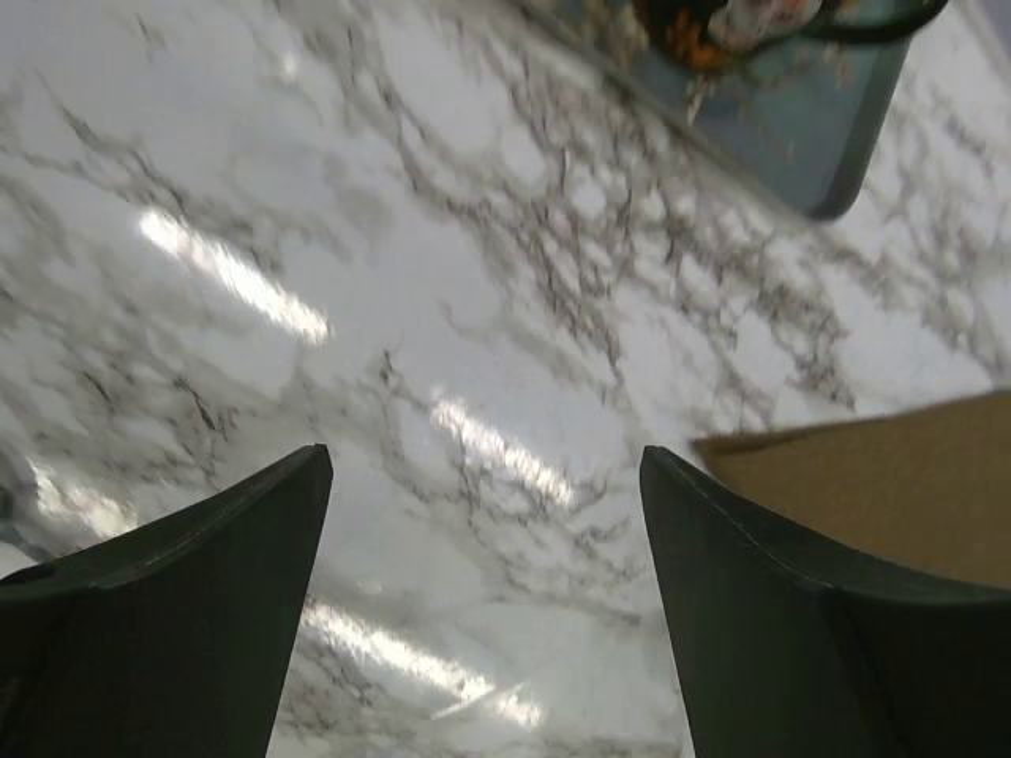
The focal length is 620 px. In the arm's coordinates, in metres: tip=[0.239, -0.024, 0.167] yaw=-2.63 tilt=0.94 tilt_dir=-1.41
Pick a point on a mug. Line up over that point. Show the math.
Mug: pixel (706, 35)
Where the gripper would land: (352, 420)
Error right in the image ≈ 0.182 m
Error up in the image ≈ 0.206 m
Image right, in the arm's axes = (cos(yaw), sin(yaw)) = (cos(-2.63), sin(-2.63)) = (-0.872, -0.490)
Image up, in the arm's axes = (-sin(yaw), cos(yaw)) = (0.490, -0.872)
Move = error right × image right + error up × image up = 0.182 × (-0.872, -0.490) + 0.206 × (0.490, -0.872) = (-0.058, -0.269) m
Goal = tip + move = (0.239, -0.024) + (-0.058, -0.269) = (0.181, -0.293) m
Length of the move = √((-0.058)² + (-0.269)²) = 0.275 m
Lined up already (within 0.02 m)? 0.275 ≥ 0.02, so no
